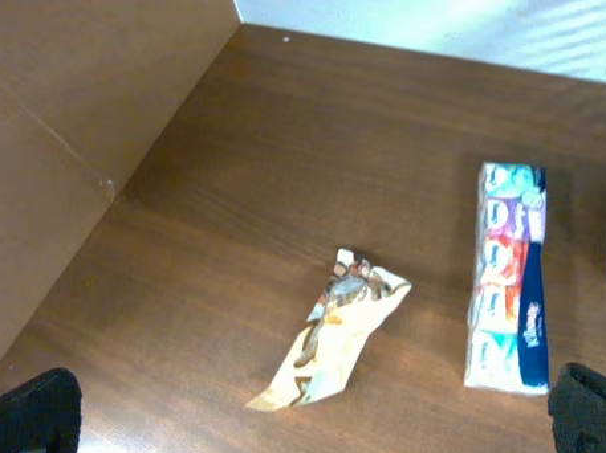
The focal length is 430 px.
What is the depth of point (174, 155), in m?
0.690
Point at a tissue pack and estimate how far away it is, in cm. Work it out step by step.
Position in the image: (508, 278)
Endpoints: (475, 279), (543, 279)
Size in the image = 543 - 475 = 68 px
Physical size ≈ 6.9 cm
Depth = focal length · physical size / size in the image = 430 · 6.9 / 68 = 43.6 cm
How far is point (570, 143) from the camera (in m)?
0.597
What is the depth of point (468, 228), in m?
0.559
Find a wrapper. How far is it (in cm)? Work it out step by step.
Position in the image: (332, 331)
Endpoints: (293, 405), (376, 266)
Size in the image = √((376 - 293)² + (405 - 266)²) = 162 px
Physical size ≈ 17.7 cm
Depth = focal length · physical size / size in the image = 430 · 17.7 / 162 = 47.0 cm
